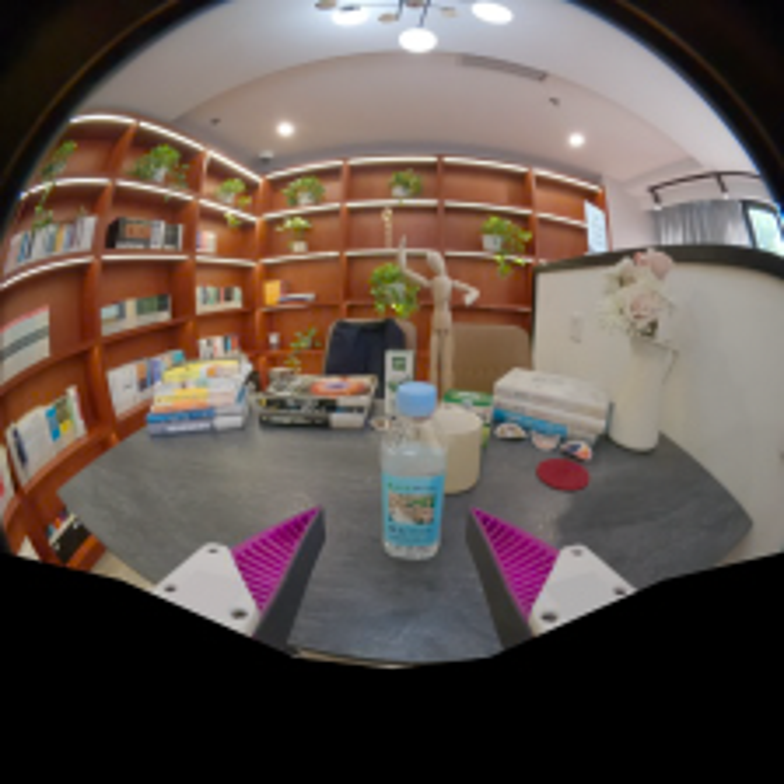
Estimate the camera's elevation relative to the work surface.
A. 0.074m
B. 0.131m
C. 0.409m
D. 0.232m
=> D. 0.232m
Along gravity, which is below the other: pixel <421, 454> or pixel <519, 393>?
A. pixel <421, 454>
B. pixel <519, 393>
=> B. pixel <519, 393>
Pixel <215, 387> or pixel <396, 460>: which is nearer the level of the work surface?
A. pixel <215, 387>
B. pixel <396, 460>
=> A. pixel <215, 387>
